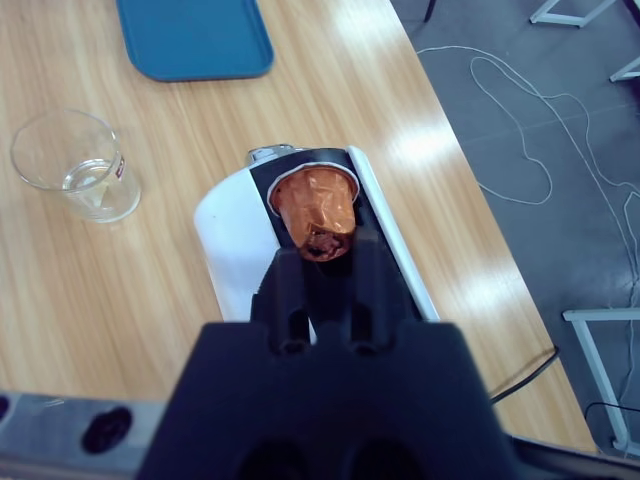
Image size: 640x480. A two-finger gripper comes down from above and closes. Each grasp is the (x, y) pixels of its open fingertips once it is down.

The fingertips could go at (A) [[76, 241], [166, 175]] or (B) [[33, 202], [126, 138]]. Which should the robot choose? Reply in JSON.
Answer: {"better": "B", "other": "slips"}

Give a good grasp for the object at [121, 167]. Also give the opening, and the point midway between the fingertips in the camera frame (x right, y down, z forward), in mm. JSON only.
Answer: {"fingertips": [[26, 196], [129, 140]], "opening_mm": 90, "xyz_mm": [-209, -74, 247]}

